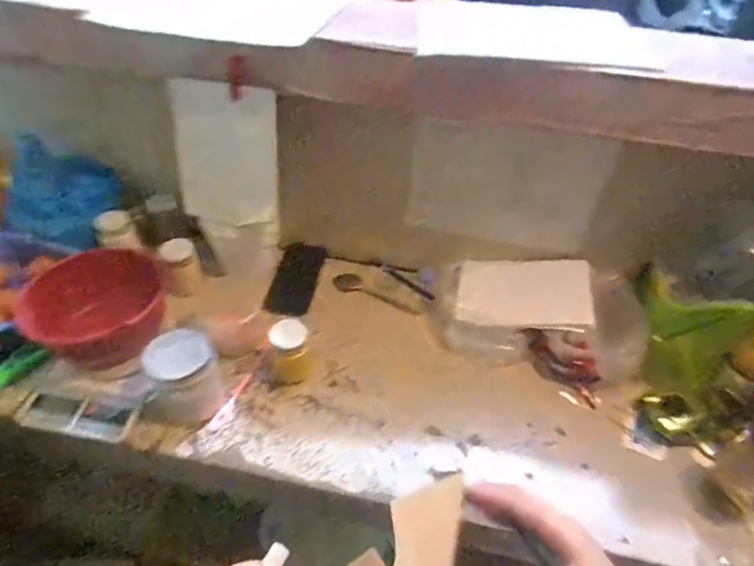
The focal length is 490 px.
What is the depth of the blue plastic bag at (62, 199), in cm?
88.3
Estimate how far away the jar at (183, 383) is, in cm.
66.5
